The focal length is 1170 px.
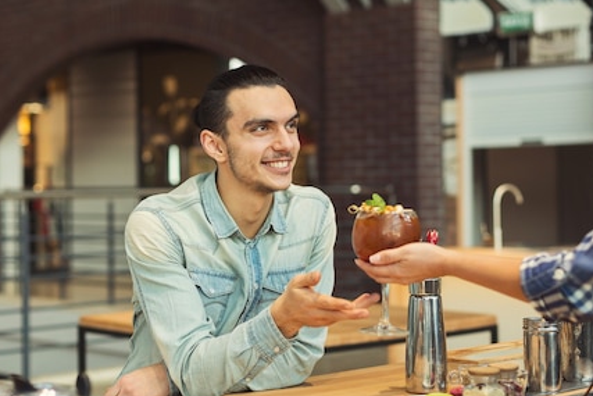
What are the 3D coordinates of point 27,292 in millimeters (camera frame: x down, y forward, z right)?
(504, 6220, -1436)

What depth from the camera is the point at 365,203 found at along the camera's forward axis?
2.08 meters

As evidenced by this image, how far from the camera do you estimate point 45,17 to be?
31.6 ft

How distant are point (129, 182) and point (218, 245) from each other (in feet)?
26.3

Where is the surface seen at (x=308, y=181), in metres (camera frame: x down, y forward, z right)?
(-0.12, 8.65, 0.09)

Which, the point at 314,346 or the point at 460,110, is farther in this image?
the point at 460,110

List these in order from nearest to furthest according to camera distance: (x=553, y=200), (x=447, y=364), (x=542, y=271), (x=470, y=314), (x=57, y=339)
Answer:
(x=542, y=271), (x=447, y=364), (x=470, y=314), (x=553, y=200), (x=57, y=339)

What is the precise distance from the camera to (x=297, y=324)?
7.07 feet

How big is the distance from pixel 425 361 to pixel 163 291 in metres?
0.55

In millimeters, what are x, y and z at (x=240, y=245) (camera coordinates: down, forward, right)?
(102, 2533, -120)

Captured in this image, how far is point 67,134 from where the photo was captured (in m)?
11.3

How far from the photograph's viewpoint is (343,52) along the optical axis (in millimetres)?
7324

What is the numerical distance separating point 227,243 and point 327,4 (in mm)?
5013

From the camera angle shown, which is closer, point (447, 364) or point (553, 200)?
point (447, 364)

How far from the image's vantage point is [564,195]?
660cm

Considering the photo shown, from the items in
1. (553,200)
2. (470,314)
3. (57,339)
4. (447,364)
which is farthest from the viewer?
(57,339)

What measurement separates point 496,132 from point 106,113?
16.1 ft

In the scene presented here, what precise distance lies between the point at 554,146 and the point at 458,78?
769mm

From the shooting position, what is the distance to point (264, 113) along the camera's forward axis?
253 cm

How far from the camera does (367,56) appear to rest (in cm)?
721

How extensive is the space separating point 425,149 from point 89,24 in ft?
11.2

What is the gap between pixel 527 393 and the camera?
221 cm

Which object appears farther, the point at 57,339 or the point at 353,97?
the point at 57,339
